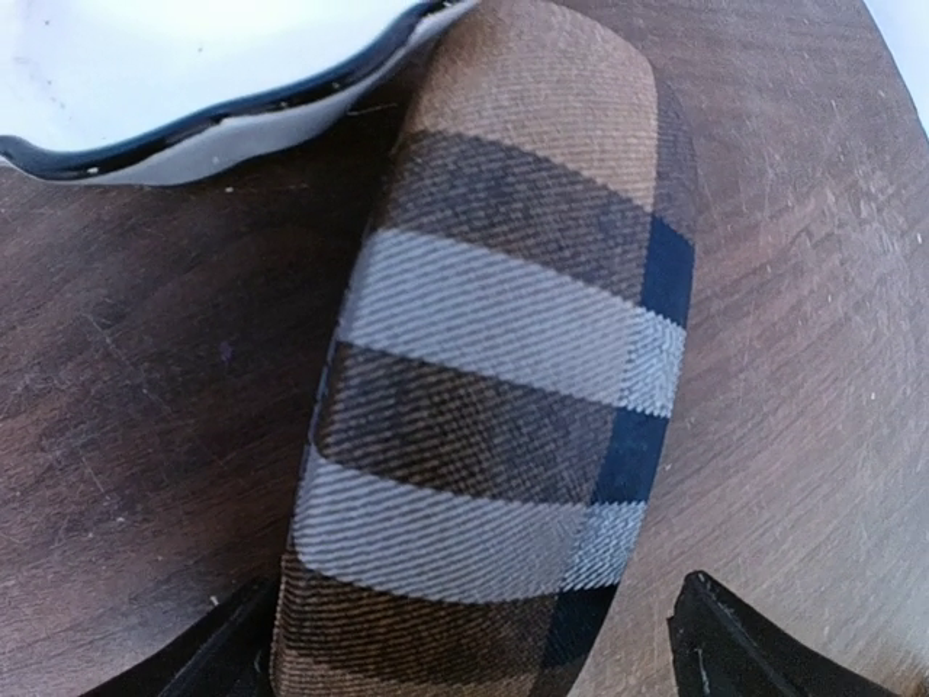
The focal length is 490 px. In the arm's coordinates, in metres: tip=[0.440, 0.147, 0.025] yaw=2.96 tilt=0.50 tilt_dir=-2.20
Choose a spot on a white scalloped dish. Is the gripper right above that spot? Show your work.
White scalloped dish: at (156, 90)
Where the gripper would land: (479, 609)
Offset right in the picture ≈ -0.069 m
Offset up in the picture ≈ 0.110 m
Picture right, in the arm's axes = (cos(yaw), sin(yaw)) = (cos(2.96), sin(2.96)) = (-0.984, 0.181)
Picture up, in the arm's axes = (-sin(yaw), cos(yaw)) = (-0.181, -0.984)
Move = offset right × picture right + offset up × picture up = -0.069 × (-0.984, 0.181) + 0.110 × (-0.181, -0.984) = (0.048, -0.121) m
Target = tip + move = (0.440, 0.147) + (0.048, -0.121) = (0.488, 0.026) m
Distance to move = √(0.048² + (-0.121)²) = 0.130 m
Lined up (within 0.02 m)? 0.130 ≥ 0.02, so no
